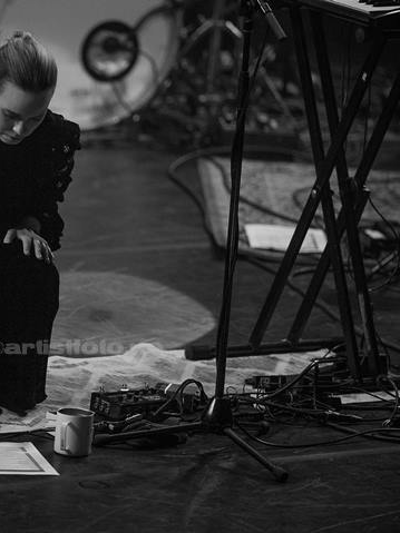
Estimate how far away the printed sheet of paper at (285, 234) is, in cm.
1773.6
